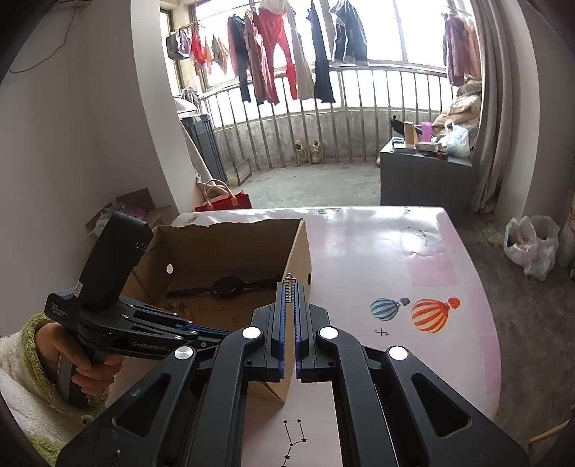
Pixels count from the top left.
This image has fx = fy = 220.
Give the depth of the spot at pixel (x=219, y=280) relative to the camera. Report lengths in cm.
37.0cm
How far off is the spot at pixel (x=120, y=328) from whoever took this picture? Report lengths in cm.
11.3cm
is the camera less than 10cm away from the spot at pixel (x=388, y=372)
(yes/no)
yes
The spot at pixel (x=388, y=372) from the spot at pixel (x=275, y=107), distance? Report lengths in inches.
92.5in
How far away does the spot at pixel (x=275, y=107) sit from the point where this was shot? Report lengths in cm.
197.2cm
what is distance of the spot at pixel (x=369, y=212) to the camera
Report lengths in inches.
19.8in
